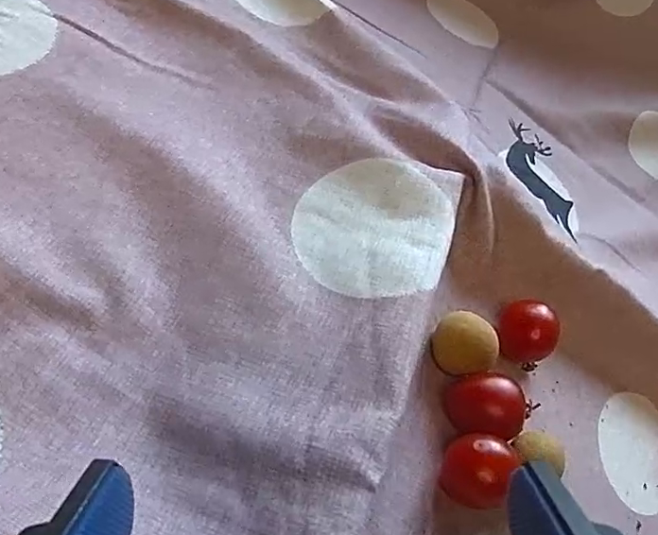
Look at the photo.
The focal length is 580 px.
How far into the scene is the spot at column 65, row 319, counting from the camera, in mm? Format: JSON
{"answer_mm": 166}

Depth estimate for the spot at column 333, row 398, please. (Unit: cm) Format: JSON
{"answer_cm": 17.0}

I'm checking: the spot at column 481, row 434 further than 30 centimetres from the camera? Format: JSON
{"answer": false}

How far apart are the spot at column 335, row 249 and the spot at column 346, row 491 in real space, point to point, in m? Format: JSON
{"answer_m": 0.096}

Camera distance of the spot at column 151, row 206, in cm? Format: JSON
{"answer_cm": 20.3}

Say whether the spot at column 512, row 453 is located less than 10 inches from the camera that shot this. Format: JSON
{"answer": true}

